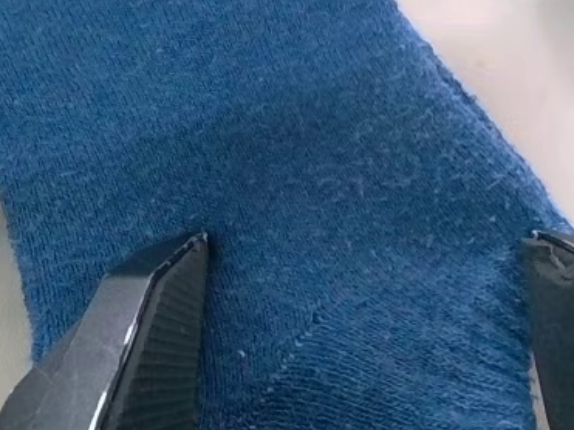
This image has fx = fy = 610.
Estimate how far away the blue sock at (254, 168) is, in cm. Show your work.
Physical size ≈ 8.1 cm
Edges: (18, 258), (460, 91)
Size in pixels = sqrt((460 - 18)^2 + (258 - 91)^2) = 472 px
Depth = focal length * physical size / size in pixels = 610 * 8.1 / 472 = 10.5 cm
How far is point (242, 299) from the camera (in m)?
0.10
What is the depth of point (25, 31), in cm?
10.4
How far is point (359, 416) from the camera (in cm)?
9.1
